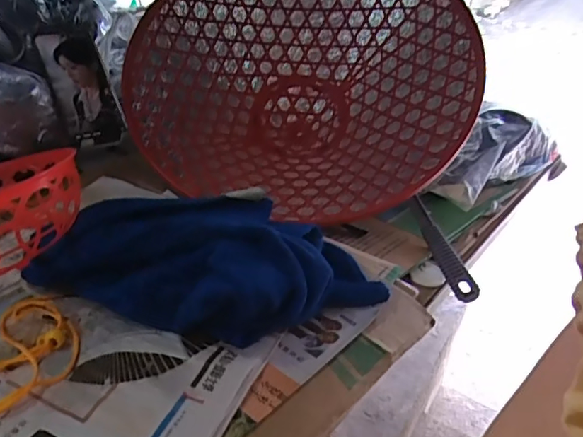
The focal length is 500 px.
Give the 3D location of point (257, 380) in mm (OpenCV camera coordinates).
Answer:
(-24, 111, 342)

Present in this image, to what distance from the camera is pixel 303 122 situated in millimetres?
746

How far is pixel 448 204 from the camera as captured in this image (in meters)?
0.655

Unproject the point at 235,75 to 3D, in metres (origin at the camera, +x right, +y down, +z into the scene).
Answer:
(-0.079, -0.201, 0.702)

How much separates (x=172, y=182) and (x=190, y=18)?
0.843ft

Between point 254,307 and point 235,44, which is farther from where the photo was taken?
point 235,44

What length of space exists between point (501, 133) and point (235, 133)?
0.375 metres

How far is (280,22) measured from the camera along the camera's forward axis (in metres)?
0.708

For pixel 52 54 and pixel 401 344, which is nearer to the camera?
pixel 401 344

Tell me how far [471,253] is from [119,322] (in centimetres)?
43.3

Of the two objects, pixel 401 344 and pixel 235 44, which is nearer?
pixel 401 344

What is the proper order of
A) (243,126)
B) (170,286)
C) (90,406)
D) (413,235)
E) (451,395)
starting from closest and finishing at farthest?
1. (90,406)
2. (170,286)
3. (413,235)
4. (243,126)
5. (451,395)

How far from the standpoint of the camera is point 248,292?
0.334 metres

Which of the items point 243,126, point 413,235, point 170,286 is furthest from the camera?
point 243,126

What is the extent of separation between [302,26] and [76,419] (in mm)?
591

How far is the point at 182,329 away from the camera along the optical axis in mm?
357

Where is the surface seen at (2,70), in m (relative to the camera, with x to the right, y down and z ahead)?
(-0.323, -0.166, 0.541)

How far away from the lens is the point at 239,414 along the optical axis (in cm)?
31.5

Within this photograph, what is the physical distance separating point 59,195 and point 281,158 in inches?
14.33

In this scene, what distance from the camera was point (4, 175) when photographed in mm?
456

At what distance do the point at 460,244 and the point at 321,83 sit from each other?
29.7cm

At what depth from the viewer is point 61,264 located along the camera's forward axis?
1.243 ft

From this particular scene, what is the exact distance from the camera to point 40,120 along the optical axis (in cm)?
56.3
